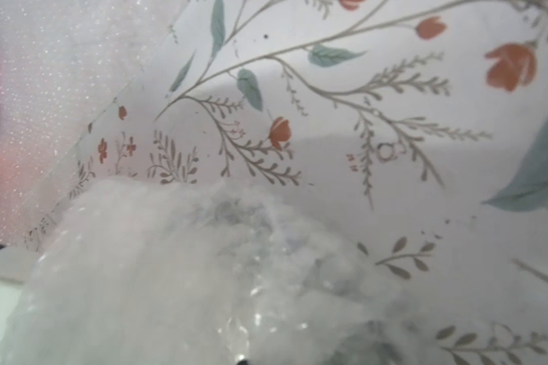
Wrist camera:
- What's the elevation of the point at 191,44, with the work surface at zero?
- 0.000 m.
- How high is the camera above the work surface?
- 0.109 m.
